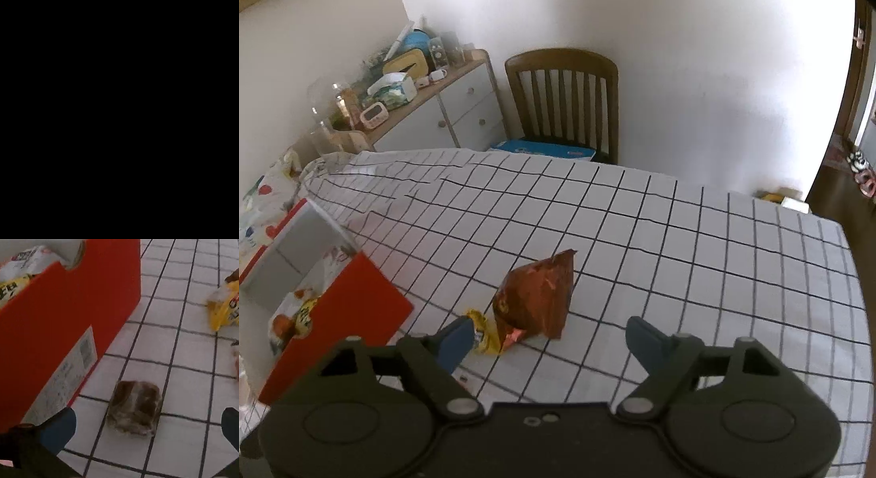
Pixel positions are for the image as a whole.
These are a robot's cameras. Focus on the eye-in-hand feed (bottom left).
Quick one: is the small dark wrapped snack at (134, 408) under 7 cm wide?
Yes.

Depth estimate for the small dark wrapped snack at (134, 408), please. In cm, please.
15.5

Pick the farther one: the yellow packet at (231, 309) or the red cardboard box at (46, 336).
yellow packet

